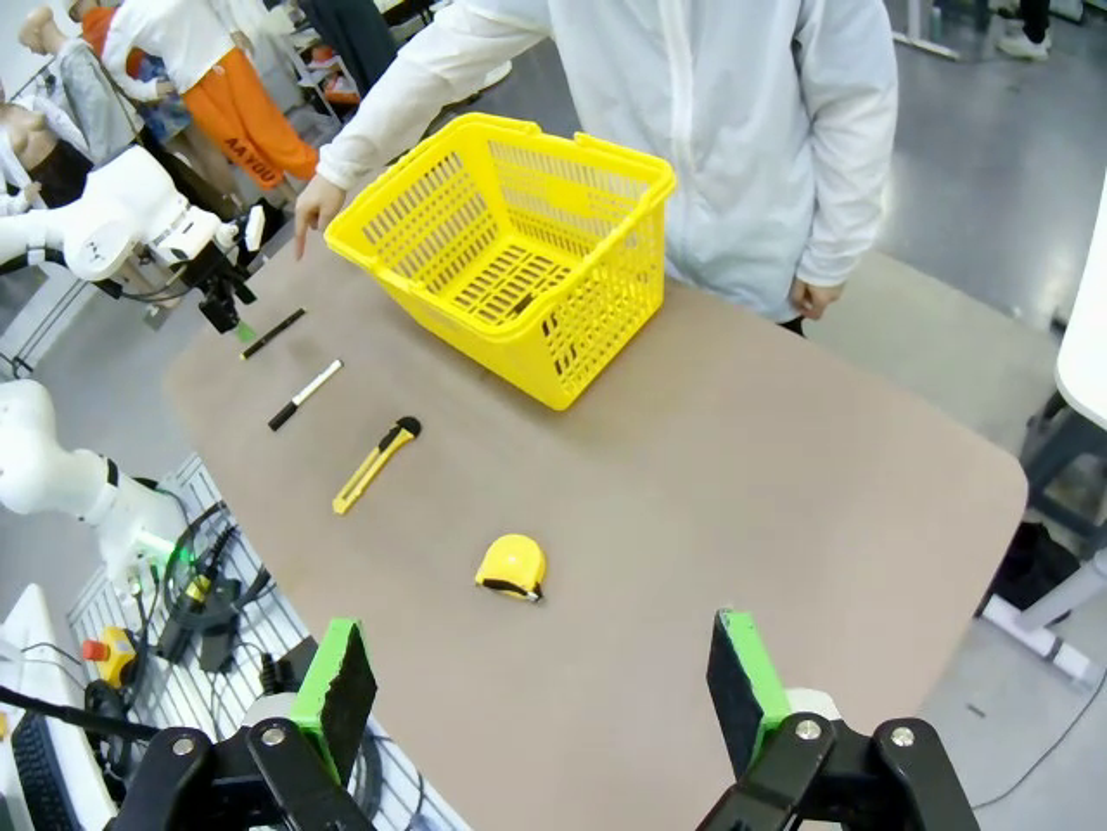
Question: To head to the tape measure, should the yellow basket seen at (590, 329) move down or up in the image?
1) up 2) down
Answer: 2)

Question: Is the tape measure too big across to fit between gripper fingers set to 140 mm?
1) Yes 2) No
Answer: 2)

